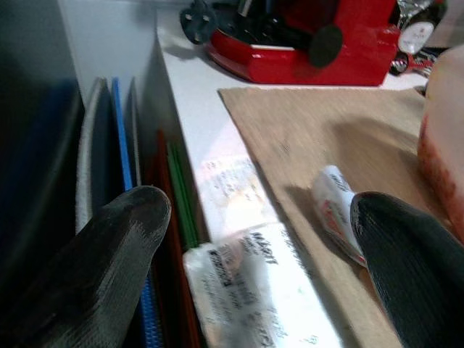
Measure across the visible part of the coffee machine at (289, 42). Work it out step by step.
Physical span: about 28.1 cm
Opposite edges: (193, 42), (396, 42)
Span in the image = 396 - 193 = 203 px
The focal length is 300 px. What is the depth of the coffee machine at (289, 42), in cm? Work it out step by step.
Depth = focal length * physical span / span in the image = 300 * 28.1 / 203 = 41.5 cm
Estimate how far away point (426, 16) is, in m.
0.49
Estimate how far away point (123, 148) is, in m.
0.38
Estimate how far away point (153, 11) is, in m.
0.49
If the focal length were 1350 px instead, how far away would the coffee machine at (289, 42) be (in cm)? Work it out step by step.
Depth = focal length * physical span / span in the image = 1350 * 28.1 / 203 = 186.9 cm
